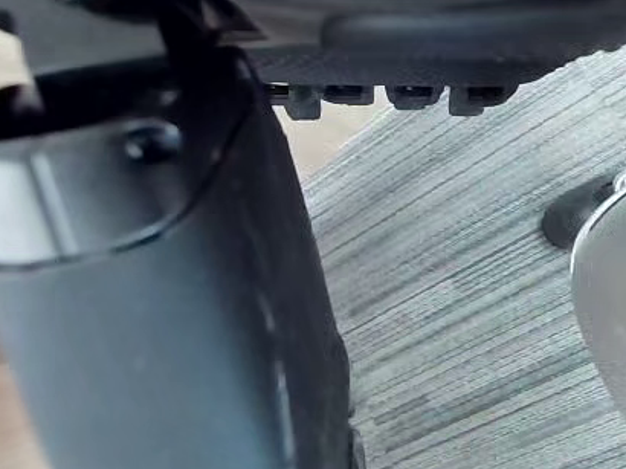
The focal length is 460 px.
Query: Which is the far one, the spot at pixel x=455, y=394 or the spot at pixel x=284, y=193? Use a full sentence.
Result: For the spot at pixel x=455, y=394 versus the spot at pixel x=284, y=193, the deeper object is the spot at pixel x=455, y=394.
Query: For this image, determine the depth of the spot at pixel x=539, y=452. Use a full sentence.
Result: In this image, the depth of the spot at pixel x=539, y=452 is roughly 55.1 centimeters.
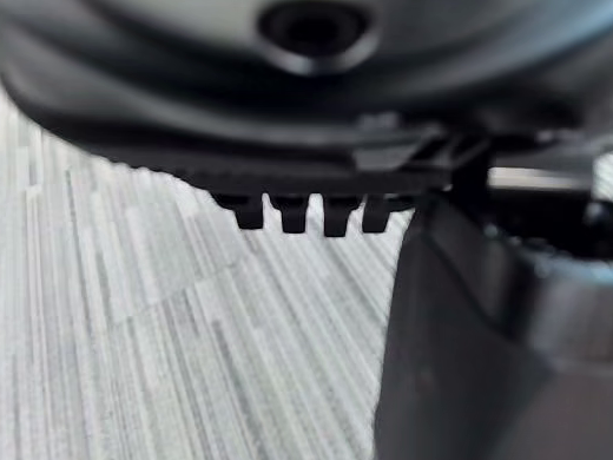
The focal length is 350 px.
Query: Which is the far one, the spot at pixel x=374, y=155 or the spot at pixel x=116, y=363? Use a full sentence.
Result: For the spot at pixel x=374, y=155 versus the spot at pixel x=116, y=363, the deeper object is the spot at pixel x=116, y=363.
Query: For this image, determine the depth of the spot at pixel x=178, y=70. Use a full sentence.
Result: In this image, the depth of the spot at pixel x=178, y=70 is roughly 4.3 centimeters.
